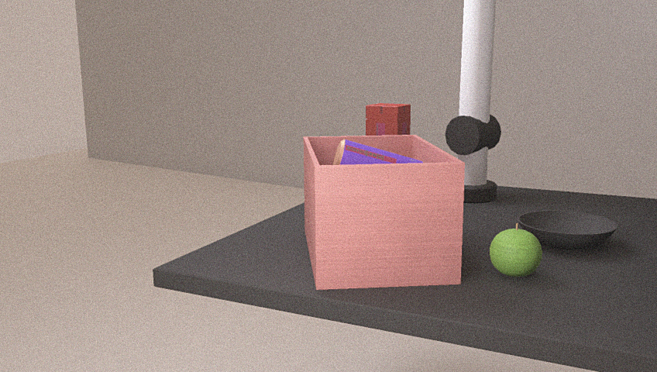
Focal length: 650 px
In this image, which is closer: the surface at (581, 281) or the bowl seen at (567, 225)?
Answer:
The surface at (581, 281)
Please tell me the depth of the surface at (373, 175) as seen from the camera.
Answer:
859 millimeters
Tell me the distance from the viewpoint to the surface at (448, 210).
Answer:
878 millimeters
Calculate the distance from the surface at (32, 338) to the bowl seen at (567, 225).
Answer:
1772 millimeters
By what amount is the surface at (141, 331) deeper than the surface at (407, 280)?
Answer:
1298 millimeters
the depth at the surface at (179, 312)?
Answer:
2345 millimeters
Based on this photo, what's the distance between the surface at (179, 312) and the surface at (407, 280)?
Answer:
1622 millimeters
